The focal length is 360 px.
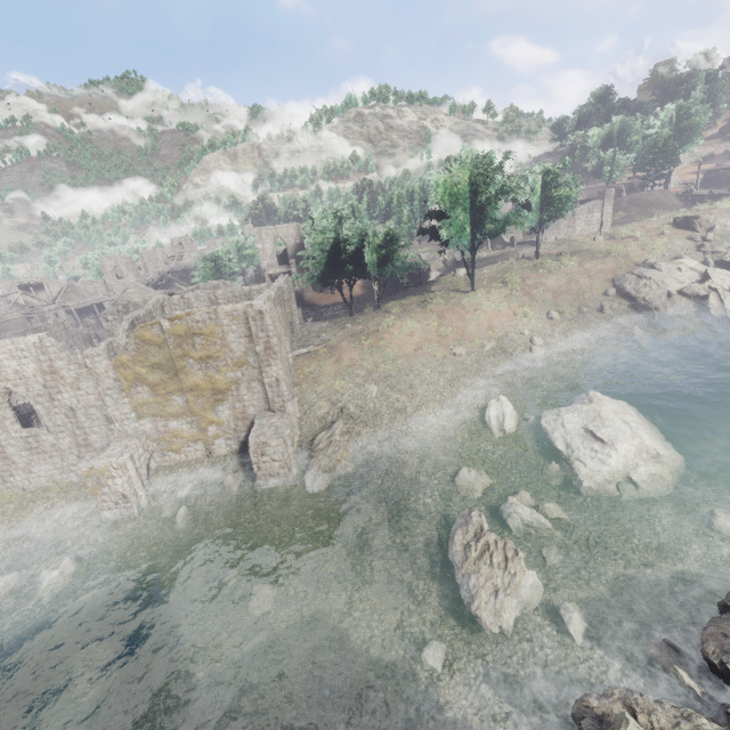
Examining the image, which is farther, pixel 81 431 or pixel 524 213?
pixel 524 213

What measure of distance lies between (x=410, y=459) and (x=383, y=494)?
288 centimetres

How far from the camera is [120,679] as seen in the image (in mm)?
13992

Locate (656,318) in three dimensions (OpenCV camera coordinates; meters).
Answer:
(25.90, -4.11, 32.44)

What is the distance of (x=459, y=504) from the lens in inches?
707

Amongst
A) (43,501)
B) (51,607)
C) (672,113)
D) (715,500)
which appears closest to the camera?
(715,500)

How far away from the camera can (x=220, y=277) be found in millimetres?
48344

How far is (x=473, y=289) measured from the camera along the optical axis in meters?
35.6

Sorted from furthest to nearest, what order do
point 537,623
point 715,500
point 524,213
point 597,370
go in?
point 524,213
point 597,370
point 715,500
point 537,623

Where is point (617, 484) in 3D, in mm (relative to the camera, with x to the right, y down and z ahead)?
(12081, 5700, 17453)

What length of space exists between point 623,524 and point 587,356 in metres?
16.7

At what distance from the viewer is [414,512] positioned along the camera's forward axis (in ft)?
59.2

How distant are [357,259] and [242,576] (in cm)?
2914

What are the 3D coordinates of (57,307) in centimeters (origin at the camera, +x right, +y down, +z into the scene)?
(-5032, -943, 5975)

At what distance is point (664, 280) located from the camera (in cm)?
3312

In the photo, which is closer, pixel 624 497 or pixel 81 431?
pixel 624 497

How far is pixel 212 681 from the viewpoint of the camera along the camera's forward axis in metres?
13.2

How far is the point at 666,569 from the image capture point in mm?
13539

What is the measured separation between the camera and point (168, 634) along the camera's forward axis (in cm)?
1518

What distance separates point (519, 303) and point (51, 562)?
37943mm

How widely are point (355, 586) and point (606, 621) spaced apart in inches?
355

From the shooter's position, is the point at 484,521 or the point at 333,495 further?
the point at 333,495

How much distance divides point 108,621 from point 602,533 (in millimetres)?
21812
